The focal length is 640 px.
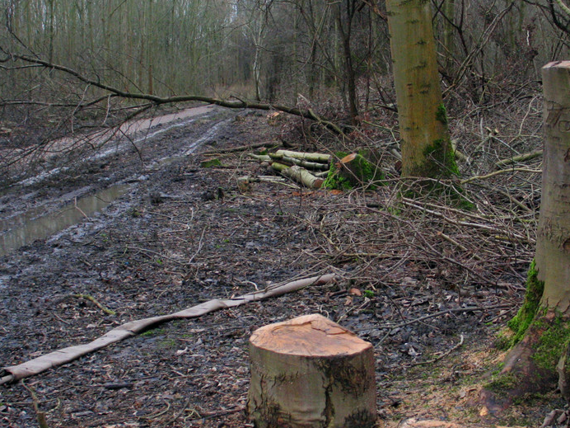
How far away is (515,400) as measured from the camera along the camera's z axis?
2.75m

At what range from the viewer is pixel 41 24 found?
2879cm

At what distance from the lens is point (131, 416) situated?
3.25m

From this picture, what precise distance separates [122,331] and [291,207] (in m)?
3.96

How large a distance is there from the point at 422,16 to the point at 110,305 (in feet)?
13.8

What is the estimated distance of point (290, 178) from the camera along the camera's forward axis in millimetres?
10432

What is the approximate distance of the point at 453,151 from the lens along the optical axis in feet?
22.4

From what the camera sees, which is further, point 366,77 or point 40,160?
point 366,77

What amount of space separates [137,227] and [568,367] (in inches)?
232

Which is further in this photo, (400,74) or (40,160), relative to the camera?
(40,160)

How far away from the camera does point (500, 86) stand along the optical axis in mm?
9819

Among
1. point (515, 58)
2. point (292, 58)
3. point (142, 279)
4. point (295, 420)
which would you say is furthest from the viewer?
point (292, 58)

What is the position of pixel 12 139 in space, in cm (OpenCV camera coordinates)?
(-409, -113, 998)

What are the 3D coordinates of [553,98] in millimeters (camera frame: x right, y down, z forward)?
(1116, -479, 2549)

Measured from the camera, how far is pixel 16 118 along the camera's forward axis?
951cm

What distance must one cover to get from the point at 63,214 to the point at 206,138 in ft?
28.4

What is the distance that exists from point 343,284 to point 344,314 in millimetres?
570

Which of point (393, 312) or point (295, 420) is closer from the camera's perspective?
point (295, 420)

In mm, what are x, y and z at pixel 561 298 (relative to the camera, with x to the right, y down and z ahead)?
(1208, 368, 2703)

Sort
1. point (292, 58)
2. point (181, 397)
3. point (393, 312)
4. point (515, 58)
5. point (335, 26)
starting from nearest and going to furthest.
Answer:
1. point (181, 397)
2. point (393, 312)
3. point (515, 58)
4. point (335, 26)
5. point (292, 58)

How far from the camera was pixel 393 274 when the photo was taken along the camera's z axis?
507cm

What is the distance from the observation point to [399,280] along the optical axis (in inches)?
196

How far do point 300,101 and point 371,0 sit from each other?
129 inches
